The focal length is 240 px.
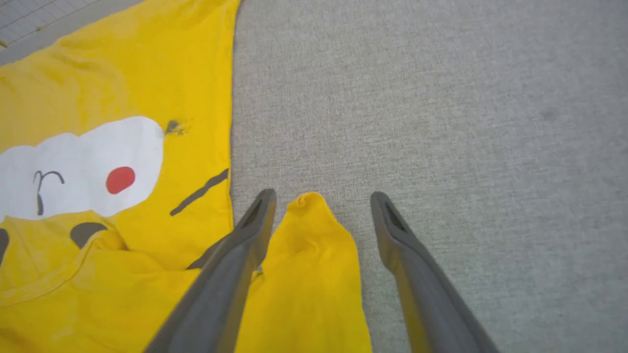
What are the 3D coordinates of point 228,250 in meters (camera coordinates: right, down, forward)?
(-0.025, 0.022, 0.072)

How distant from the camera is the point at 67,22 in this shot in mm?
296

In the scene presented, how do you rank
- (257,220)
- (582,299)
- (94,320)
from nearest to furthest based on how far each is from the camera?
(257,220), (582,299), (94,320)

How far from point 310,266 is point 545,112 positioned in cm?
14.8

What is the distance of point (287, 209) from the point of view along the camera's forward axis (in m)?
0.129

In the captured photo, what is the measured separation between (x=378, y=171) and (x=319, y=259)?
0.185ft

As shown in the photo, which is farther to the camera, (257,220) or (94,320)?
(94,320)

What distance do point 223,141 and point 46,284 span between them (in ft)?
0.497

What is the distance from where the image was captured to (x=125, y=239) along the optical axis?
0.487ft

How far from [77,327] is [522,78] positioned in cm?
29.2

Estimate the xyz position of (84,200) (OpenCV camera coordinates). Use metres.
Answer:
(-0.160, 0.017, 0.163)

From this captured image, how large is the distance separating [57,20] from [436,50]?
1.599ft

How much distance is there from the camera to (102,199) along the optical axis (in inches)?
6.28

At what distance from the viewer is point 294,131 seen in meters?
0.148

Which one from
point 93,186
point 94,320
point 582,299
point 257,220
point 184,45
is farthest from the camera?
point 184,45

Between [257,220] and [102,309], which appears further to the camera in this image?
[102,309]

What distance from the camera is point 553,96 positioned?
0.127 m

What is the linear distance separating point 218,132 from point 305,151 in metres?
0.061

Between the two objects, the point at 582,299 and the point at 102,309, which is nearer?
the point at 582,299

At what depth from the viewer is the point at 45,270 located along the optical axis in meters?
0.153

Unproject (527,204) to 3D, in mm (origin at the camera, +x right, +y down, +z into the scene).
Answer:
(106, 14, 117)

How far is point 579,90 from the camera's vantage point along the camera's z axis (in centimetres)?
12.5

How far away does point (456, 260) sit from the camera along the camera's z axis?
0.387 ft
